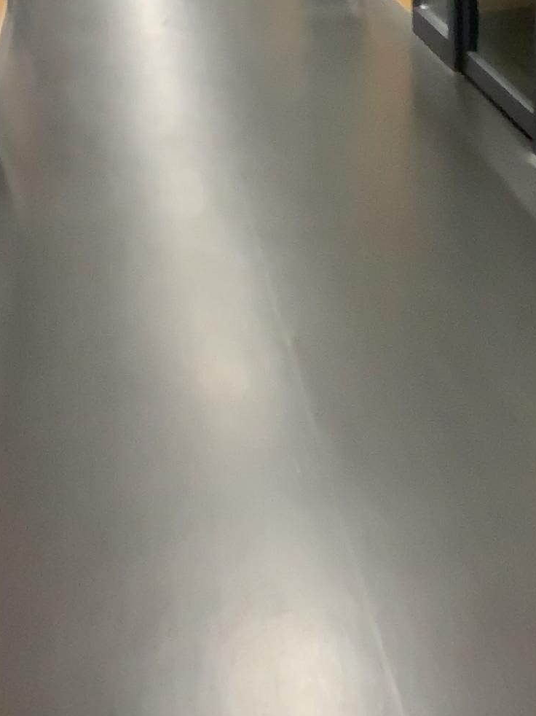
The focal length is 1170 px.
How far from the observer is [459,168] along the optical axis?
3.61 metres

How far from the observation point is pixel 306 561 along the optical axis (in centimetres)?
213

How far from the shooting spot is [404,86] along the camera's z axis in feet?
14.2

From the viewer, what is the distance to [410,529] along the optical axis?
2.18 meters

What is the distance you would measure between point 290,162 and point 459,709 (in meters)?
2.26

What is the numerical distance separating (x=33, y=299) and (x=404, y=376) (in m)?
1.05

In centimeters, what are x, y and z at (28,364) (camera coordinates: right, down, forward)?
(-56, 1, 281)

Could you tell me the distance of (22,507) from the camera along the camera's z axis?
2337 mm

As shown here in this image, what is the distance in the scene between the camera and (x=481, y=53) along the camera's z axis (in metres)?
4.51

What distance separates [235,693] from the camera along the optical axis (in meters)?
1.89

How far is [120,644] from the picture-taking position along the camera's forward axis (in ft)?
6.56

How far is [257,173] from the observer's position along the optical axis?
3.69 metres

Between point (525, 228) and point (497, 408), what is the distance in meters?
0.88

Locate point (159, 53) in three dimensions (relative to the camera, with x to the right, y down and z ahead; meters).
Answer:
(-0.46, -1.29, 4.89)

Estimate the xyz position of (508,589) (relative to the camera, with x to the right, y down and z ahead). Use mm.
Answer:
(407, 388, 2020)
